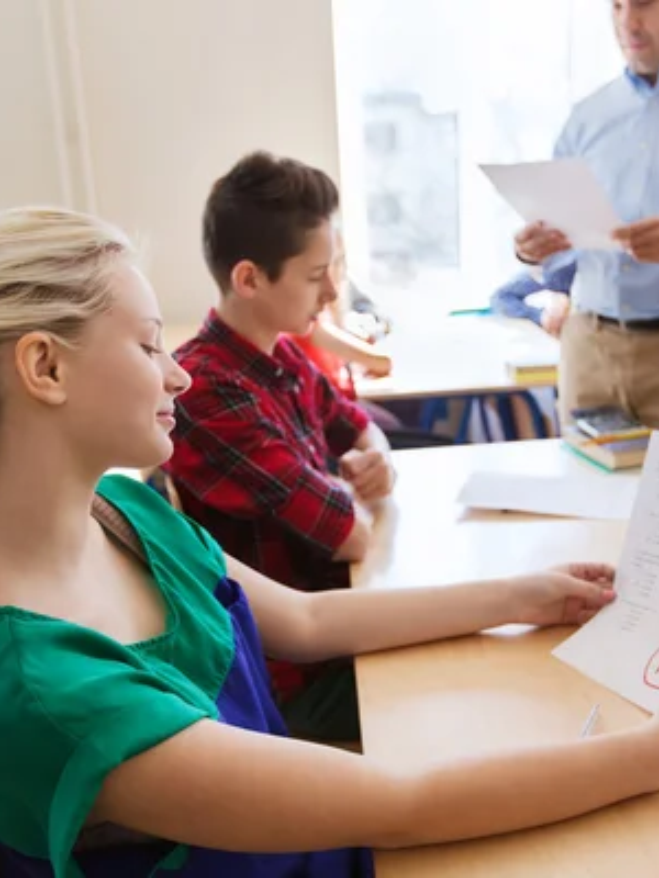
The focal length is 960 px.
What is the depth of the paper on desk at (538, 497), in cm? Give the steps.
Edges: (459, 492), (634, 497)
Actual span ≈ 28.8 cm
Span in the image = √((634 - 459)² + (497 - 492)²) = 175 px
Distance = focal length · actual span / span in the image = 960 · 28.8 / 175 = 158.0 cm
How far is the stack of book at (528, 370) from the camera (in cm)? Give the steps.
Edges: (504, 367), (557, 366)
Actual span ≈ 16.2 cm
Span in the image = √((557 - 504)² + (367 - 366)²) = 53 px
Distance = focal length · actual span / span in the image = 960 · 16.2 / 53 = 293.4 cm
